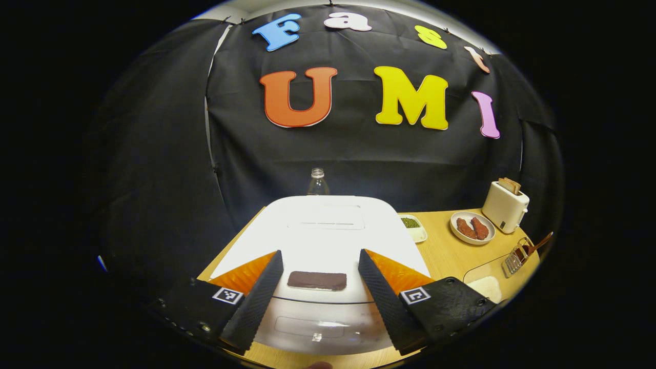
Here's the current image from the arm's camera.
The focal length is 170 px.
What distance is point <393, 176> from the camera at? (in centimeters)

60.6 cm.

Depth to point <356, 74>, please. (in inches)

18.3 in.

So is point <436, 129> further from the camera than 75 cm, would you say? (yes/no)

No.

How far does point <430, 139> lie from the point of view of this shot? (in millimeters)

537 mm.

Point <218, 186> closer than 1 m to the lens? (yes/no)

Yes.

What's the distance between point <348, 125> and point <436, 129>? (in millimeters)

366 mm.

